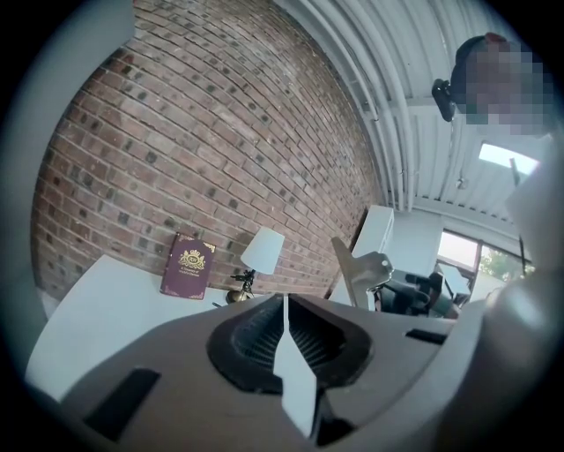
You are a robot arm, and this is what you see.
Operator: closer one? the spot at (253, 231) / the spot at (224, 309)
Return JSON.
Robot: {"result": "spot at (224, 309)"}
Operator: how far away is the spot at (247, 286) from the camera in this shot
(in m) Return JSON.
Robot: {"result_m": 0.562}
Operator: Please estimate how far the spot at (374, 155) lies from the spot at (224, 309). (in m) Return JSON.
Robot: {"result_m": 2.006}
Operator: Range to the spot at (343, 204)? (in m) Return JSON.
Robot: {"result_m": 1.085}
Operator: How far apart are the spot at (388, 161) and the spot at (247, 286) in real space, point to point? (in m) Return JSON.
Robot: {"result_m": 1.985}
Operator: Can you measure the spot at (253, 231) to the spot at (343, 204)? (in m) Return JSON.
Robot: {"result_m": 0.832}
